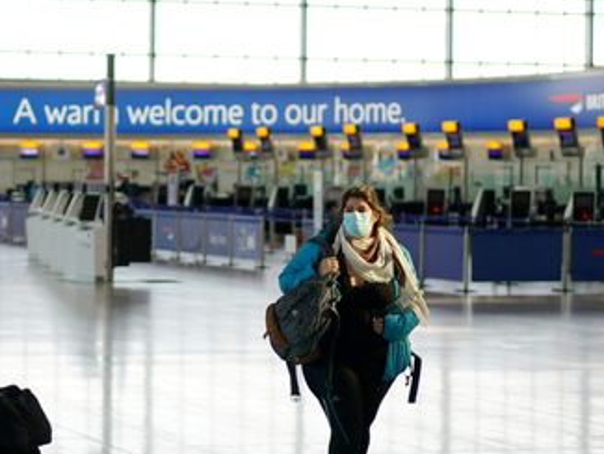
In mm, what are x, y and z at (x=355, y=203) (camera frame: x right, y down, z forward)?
(217, -94, 7871)

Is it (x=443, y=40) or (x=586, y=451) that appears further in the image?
(x=443, y=40)

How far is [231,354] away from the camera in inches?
595

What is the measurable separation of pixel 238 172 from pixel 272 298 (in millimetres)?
25755

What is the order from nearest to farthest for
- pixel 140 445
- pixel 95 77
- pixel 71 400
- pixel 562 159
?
pixel 140 445
pixel 71 400
pixel 562 159
pixel 95 77

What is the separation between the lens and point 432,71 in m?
55.1

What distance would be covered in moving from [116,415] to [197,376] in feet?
7.63

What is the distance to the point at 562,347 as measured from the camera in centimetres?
1632

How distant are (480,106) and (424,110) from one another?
2.91m

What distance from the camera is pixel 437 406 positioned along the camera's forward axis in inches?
468

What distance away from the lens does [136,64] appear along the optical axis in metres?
54.1

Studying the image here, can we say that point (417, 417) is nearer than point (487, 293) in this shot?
Yes

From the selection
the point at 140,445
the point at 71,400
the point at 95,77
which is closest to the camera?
the point at 140,445

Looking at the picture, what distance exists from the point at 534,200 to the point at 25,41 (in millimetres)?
22354

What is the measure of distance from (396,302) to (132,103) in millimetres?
46339

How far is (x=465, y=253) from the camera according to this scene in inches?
929

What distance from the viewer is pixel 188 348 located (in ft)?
50.8

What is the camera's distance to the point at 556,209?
3507 cm

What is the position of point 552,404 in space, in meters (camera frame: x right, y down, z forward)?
(1.54, 1.09, 12.11)

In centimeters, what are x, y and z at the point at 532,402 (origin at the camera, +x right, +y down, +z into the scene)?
(142, 109, 1217)

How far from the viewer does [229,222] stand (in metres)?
30.0

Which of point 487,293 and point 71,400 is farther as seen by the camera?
point 487,293

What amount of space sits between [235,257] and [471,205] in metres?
8.36
